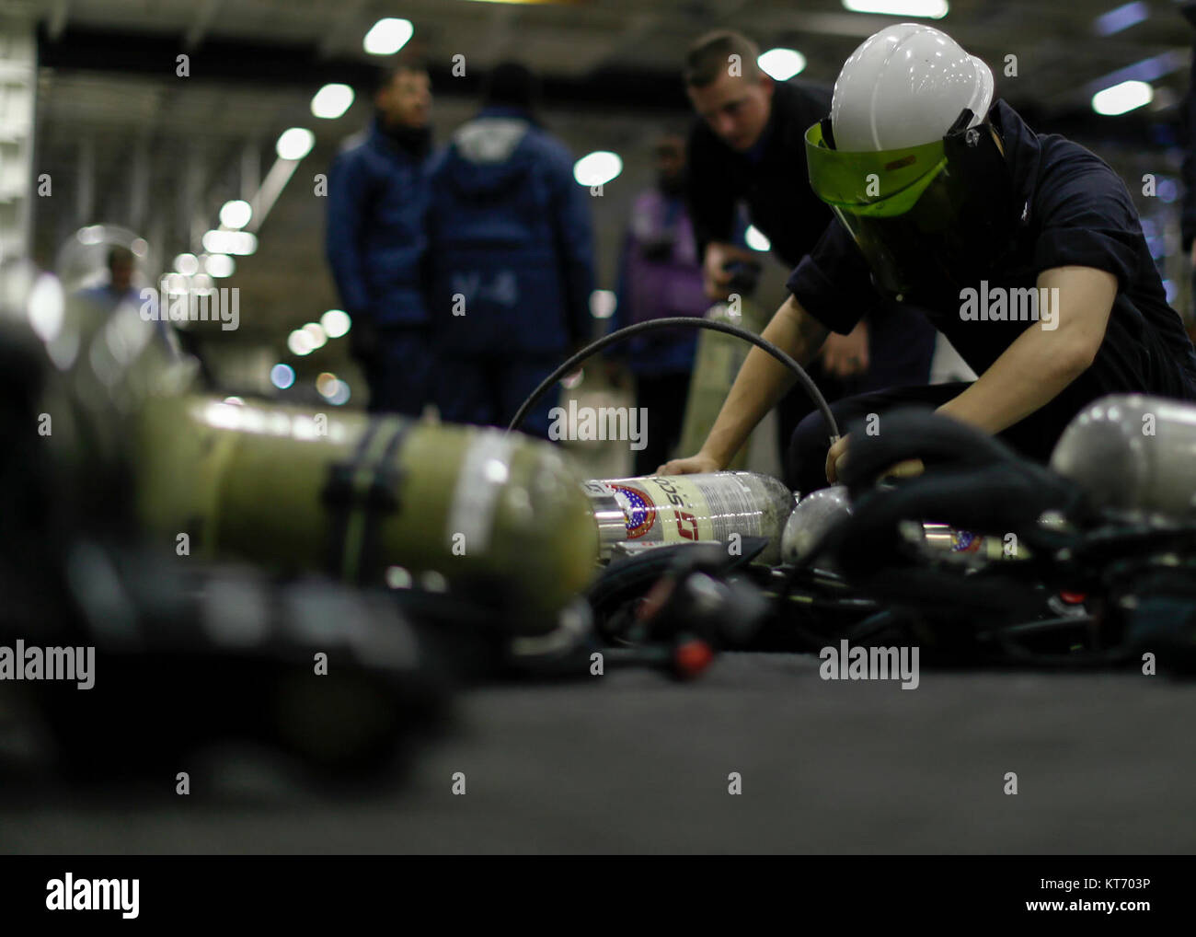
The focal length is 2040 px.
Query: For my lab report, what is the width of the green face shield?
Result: 1.0 feet
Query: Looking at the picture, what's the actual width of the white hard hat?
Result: 0.8 feet
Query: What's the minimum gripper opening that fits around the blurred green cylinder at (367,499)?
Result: 0.5 feet
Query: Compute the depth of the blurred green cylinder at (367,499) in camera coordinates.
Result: 6.2 feet
